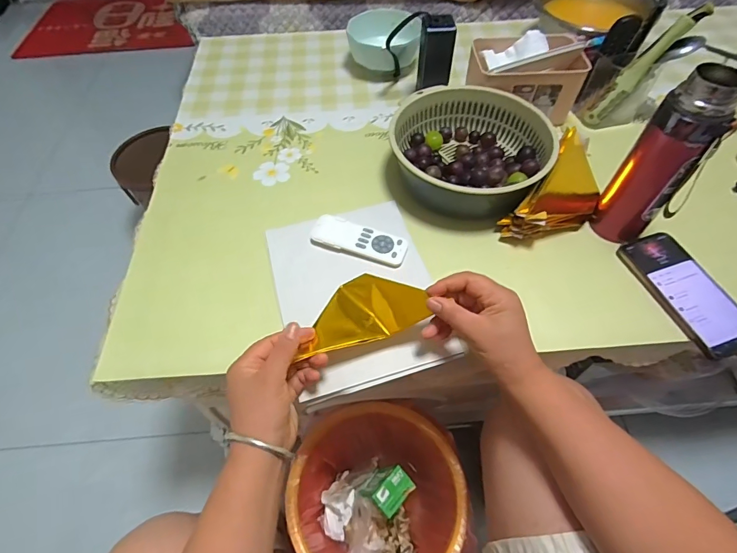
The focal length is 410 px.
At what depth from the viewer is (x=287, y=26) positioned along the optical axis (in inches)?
48.73

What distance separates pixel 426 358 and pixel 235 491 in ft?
0.742

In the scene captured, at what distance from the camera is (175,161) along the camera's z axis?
2.140 feet

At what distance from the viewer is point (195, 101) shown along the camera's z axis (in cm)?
74.7

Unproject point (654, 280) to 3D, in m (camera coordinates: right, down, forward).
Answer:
(0.346, 0.004, 0.497)

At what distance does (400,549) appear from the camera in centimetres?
66.5

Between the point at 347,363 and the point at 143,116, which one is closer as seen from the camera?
the point at 347,363

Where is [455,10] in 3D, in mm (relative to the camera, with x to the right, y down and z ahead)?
(264, -805, 1213)

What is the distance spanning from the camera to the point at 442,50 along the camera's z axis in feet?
2.118

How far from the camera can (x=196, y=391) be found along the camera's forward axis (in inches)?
19.33

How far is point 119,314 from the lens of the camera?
494 millimetres

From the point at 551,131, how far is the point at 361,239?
300mm

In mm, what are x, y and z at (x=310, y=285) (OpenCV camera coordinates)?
(-72, 11, 509)

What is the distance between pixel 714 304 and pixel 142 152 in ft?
3.769

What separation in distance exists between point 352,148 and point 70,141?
1496mm

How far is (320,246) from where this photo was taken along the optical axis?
1.766 ft

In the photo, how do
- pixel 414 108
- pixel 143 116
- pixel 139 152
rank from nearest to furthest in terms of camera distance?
pixel 414 108 < pixel 139 152 < pixel 143 116

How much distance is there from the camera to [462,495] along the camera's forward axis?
0.588 m

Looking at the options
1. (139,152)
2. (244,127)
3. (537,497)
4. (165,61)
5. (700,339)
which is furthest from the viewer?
(165,61)

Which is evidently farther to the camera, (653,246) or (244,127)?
(244,127)

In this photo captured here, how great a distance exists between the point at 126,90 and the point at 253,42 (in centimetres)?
122.1

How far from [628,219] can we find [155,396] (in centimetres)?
62.6

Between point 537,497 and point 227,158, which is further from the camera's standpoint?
point 227,158
